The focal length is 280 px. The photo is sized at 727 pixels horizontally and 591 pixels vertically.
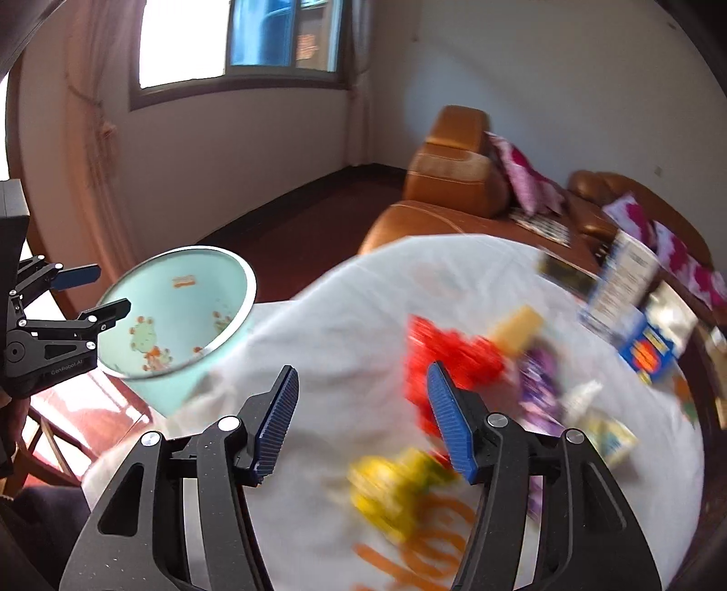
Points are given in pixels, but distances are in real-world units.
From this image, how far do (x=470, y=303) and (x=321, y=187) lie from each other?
7.013 ft

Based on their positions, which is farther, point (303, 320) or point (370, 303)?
point (370, 303)

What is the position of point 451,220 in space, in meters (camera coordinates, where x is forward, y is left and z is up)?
(0.978, -0.342, 0.289)

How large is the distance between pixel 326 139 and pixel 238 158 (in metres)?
0.947

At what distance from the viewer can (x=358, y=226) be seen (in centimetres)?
179.9

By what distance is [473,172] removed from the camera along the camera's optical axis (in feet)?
3.403

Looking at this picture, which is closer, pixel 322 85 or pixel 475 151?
pixel 475 151

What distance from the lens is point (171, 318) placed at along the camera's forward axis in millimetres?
373

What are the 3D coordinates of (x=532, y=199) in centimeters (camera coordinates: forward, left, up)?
(117.1, -88.1, 50.3)

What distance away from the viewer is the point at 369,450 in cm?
16.4

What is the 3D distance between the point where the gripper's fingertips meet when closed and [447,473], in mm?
79

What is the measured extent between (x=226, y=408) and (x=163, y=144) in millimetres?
1277

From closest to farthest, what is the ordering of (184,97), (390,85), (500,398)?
(500,398), (184,97), (390,85)

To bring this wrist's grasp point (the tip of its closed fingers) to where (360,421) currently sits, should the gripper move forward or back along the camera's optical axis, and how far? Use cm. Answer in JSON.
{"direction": "forward", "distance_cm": 5.0}

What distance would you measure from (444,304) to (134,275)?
403 millimetres

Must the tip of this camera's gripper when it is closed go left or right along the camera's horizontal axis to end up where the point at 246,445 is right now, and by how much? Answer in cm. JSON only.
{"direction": "left", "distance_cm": 3.4}

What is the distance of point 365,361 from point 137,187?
48.82 inches

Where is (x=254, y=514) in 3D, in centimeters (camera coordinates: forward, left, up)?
(11.8, 6.0, -12.5)

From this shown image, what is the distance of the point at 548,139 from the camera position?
174.8cm

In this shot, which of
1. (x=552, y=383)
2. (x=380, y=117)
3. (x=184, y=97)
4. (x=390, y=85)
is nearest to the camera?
(x=552, y=383)

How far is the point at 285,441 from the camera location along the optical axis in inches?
6.14

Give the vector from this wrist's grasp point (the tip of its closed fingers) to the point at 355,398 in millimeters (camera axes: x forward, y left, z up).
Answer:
(63, 4, -35)

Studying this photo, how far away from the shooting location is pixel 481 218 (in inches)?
41.16

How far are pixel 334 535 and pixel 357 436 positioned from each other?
0.229 ft

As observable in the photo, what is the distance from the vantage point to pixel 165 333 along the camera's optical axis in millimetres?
372

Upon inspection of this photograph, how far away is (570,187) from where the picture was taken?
70.41 inches

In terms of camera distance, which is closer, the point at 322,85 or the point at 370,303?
the point at 370,303
